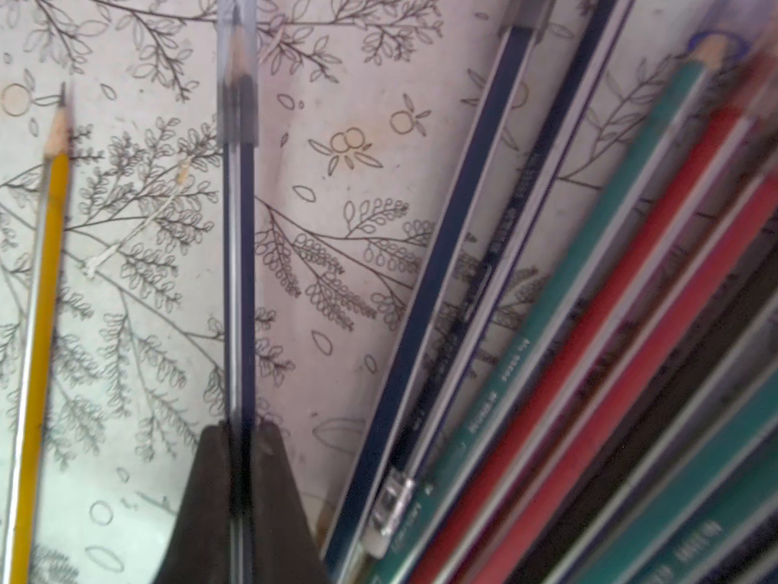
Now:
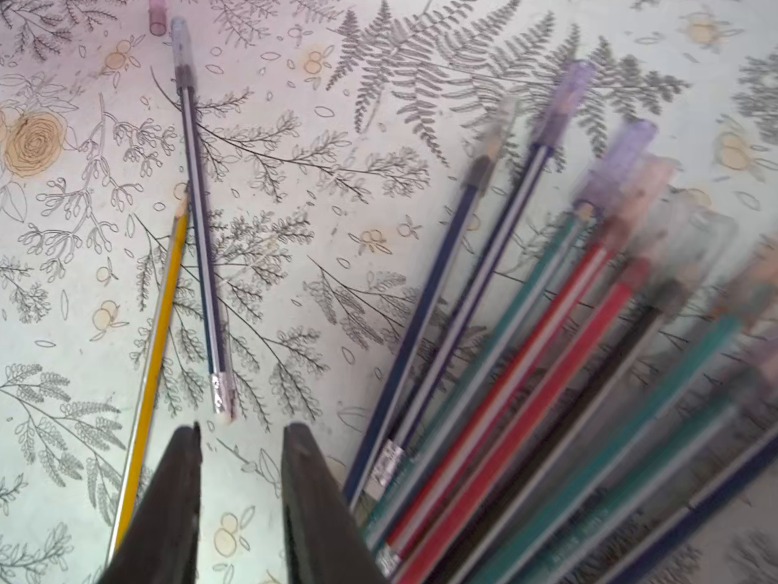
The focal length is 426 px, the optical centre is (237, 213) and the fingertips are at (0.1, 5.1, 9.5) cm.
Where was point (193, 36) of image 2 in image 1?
out of view
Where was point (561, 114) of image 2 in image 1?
out of view
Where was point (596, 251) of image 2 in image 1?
[732, 121]
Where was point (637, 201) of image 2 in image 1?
out of view
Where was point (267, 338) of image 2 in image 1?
[193, 332]
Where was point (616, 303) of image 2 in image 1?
[759, 207]
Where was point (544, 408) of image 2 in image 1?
[637, 393]
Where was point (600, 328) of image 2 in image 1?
[732, 251]
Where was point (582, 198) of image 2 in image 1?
[707, 26]
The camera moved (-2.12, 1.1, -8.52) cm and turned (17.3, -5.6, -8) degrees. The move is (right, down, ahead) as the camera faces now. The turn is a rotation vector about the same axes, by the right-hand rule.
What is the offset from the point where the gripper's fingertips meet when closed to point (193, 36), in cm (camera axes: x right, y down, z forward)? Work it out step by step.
Match in image 1: out of view, so can't triangulate
Depth ≈ 25.2 cm
Right of the camera ≈ -2.6 cm
Down from the camera ≈ -9.8 cm
From the fingertips = (right, down, depth) - fingertips = (-2.6, -9.8, 25.2) - (0.1, 5.1, 9.5) = (-2.7, -14.9, 15.7) cm
Between the fingers? no
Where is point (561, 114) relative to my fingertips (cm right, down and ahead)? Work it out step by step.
Match in image 1: out of view, so can't triangulate
Depth ≈ 19.0 cm
Right of the camera ≈ 14.5 cm
Down from the camera ≈ -4.1 cm
From the fingertips = (right, down, depth) - fingertips = (14.5, -4.1, 19.0) - (0.1, 5.1, 9.5) = (14.4, -9.2, 9.5) cm
Between the fingers? no
